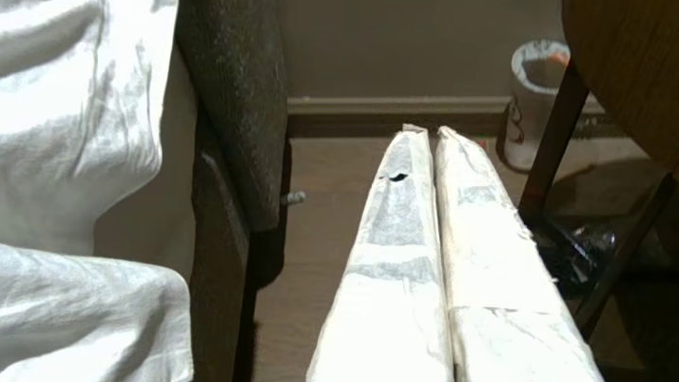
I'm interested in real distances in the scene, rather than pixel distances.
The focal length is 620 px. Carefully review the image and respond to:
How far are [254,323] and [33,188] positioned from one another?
0.60 meters

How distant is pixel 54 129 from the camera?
25.8cm

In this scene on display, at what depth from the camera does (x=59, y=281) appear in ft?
0.77

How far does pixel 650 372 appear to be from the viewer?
29.07 inches

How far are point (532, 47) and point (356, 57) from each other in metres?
0.25

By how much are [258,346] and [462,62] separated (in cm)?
48.8

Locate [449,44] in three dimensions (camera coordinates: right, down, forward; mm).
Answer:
(156, -204, 843)

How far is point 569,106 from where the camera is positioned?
65.8 centimetres

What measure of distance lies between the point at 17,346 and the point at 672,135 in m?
0.36

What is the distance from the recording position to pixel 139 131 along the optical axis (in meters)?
0.30

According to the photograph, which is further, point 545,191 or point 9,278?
point 545,191

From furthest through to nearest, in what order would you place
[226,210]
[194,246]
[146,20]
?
[226,210], [194,246], [146,20]

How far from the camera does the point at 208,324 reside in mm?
562

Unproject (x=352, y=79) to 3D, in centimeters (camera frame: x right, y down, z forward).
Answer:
(2.2, -16.6, 91.2)

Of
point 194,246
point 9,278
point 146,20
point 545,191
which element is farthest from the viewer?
point 545,191

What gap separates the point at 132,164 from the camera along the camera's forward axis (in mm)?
296

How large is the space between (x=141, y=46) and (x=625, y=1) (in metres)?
0.28

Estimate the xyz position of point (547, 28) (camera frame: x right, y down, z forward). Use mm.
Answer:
(285, -220, 812)

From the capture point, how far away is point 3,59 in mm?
257

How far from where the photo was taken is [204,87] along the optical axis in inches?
21.36

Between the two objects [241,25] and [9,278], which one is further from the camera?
[241,25]

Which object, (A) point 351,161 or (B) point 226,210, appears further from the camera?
(A) point 351,161

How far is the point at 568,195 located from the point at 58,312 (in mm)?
799
